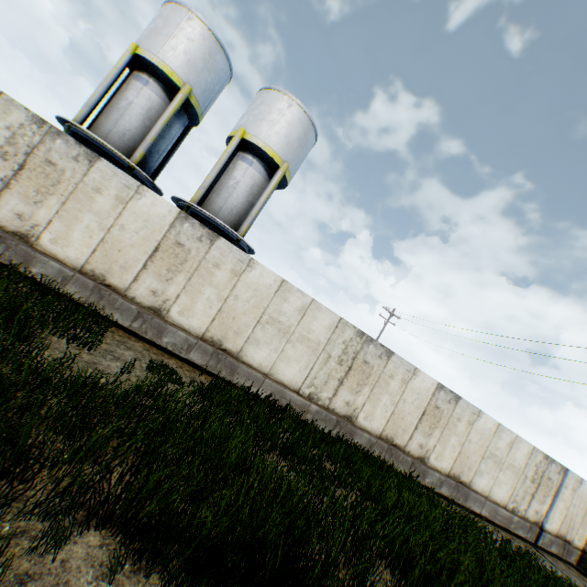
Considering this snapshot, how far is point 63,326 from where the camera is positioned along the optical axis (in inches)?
237

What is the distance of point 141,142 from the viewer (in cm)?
1398

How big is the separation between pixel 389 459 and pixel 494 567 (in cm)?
398

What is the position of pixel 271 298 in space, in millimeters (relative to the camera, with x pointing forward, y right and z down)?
(9406, -691, 162)

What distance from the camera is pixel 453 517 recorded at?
29.1ft

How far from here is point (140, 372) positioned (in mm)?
6457

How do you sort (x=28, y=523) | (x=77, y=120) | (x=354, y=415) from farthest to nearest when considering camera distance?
(x=77, y=120) → (x=354, y=415) → (x=28, y=523)

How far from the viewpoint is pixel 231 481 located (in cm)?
389

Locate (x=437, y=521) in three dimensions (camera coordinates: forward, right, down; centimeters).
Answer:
(689, 339, 535)

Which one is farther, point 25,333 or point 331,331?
point 331,331

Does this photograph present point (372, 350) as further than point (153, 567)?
Yes

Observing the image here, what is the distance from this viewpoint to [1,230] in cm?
742

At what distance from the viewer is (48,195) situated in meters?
7.67

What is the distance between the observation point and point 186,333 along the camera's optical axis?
8719 millimetres

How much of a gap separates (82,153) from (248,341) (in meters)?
6.88

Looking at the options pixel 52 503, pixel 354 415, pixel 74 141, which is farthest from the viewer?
pixel 354 415

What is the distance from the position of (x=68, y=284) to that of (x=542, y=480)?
19.9 metres

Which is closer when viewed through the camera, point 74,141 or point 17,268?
point 17,268

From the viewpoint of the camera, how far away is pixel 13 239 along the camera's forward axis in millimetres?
7480

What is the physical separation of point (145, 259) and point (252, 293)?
3211 millimetres

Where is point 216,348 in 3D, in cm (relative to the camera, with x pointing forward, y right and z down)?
(901, -235, 167)

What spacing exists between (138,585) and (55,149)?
31.1ft

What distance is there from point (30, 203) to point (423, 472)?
15.4 meters
